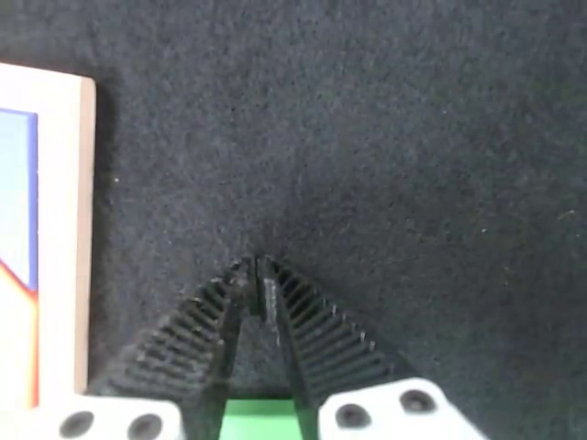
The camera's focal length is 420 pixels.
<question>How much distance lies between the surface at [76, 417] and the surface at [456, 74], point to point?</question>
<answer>That's roughly 11.5 centimeters.</answer>
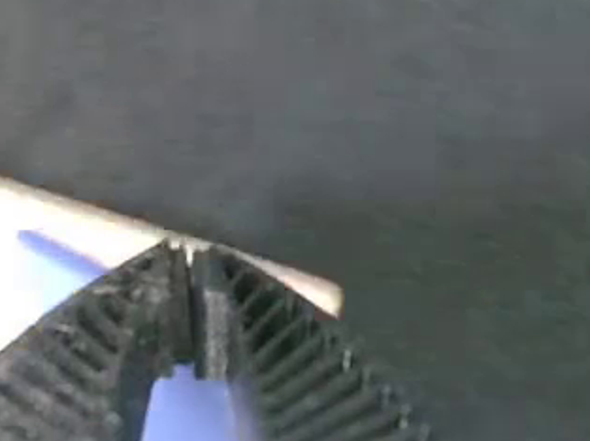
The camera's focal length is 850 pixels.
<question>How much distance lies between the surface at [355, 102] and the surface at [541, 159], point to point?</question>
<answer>That's roughly 3.1 centimeters.</answer>
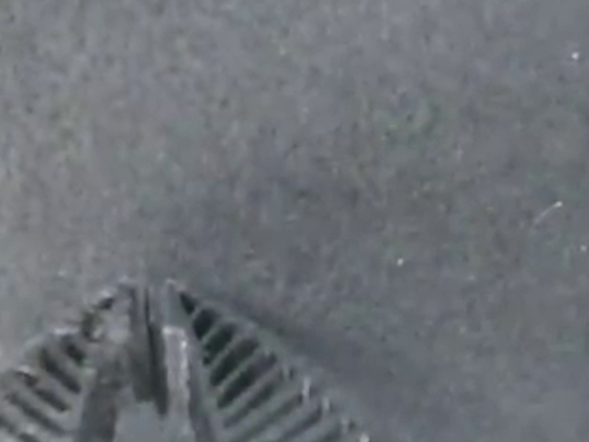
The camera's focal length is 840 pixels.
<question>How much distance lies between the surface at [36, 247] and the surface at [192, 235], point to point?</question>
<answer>That's roughly 2.3 centimeters.</answer>
